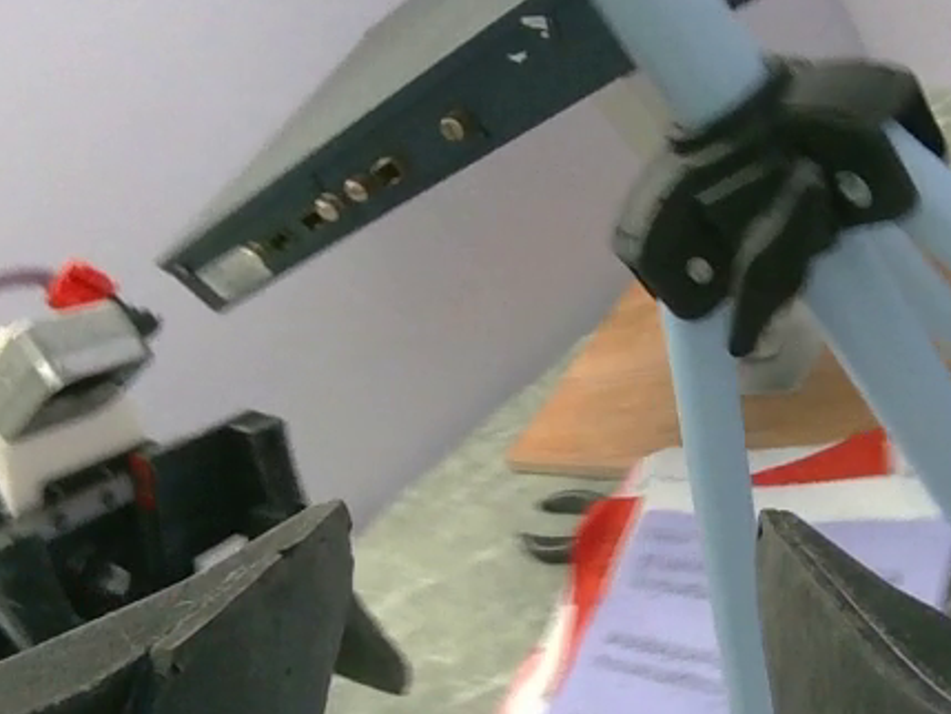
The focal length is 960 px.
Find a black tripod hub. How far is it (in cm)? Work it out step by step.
Pixel: (779, 178)
Edges: (652, 294), (904, 70)
Span in the image = √((904 − 652)² + (294 − 70)²) = 337 px
Actual span ≈ 5.9 cm
Depth = focal length × actual span ÷ span in the image = 960 × 5.9 ÷ 337 = 16.8 cm
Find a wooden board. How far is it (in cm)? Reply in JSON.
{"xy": [604, 422], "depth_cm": 72.9}
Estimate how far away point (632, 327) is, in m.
0.814
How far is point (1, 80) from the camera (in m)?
0.697
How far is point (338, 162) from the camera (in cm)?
43.1
